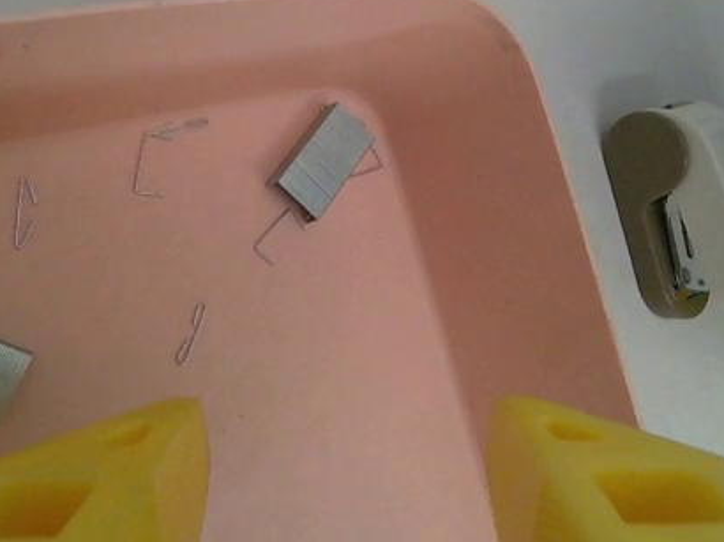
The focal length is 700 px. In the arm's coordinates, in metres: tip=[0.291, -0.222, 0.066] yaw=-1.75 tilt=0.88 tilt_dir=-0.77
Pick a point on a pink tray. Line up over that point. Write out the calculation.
Pink tray: pixel (348, 368)
Going straight down, the gripper lands at: (205, 408)
Offset right in the picture ~ 0.033 m
Offset up in the picture ~ 0.007 m
Picture right, in the arm's axes = (cos(yaw), sin(yaw)) = (cos(-1.75), sin(-1.75)) = (-0.178, -0.984)
Picture up, in the arm's axes = (-sin(yaw), cos(yaw)) = (0.984, -0.178)
Move = offset right * picture right + offset up * picture up = 0.033 * (-0.178, -0.984) + 0.007 * (0.984, -0.178) = (0.001, -0.034) m
Goal = tip + move = (0.291, -0.222) + (0.001, -0.034) = (0.292, -0.256) m
Length of the move = sqrt(0.001**2 + (-0.034)**2) = 0.034 m
Lined up before the move (within 0.02 m)? 0.034 >= 0.02, so no
